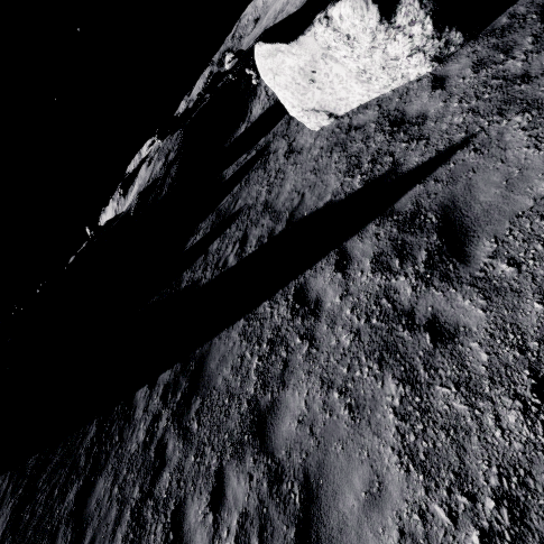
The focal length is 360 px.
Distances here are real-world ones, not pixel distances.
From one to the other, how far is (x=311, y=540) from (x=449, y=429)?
203cm

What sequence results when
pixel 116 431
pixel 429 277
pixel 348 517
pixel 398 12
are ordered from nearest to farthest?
1. pixel 348 517
2. pixel 429 277
3. pixel 398 12
4. pixel 116 431

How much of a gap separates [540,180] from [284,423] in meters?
4.66

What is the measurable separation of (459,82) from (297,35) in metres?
3.76

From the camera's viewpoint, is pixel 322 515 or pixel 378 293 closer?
pixel 322 515

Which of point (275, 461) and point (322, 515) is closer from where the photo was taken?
point (322, 515)

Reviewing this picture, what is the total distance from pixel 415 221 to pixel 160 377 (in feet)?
22.8

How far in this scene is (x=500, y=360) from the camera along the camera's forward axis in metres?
3.54

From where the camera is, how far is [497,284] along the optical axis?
3.92 metres

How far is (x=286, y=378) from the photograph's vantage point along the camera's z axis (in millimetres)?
5814

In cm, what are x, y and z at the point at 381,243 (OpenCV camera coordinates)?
(177, -46, 566)

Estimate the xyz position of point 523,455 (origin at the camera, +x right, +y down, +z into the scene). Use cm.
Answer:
(215, 156, 308)

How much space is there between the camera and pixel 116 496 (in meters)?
7.85

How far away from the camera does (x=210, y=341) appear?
8.23 meters

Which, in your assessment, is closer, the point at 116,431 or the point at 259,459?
the point at 259,459

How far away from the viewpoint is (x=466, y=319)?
401cm

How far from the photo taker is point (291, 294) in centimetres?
687

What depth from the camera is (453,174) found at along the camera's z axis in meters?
5.22

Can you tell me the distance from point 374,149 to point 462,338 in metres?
4.67

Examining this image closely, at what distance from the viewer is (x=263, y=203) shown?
403 inches

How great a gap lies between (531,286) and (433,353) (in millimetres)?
1247

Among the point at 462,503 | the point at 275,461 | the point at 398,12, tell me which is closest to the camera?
the point at 462,503

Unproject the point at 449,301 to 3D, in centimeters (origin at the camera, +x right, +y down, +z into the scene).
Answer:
(215, 34, 428)
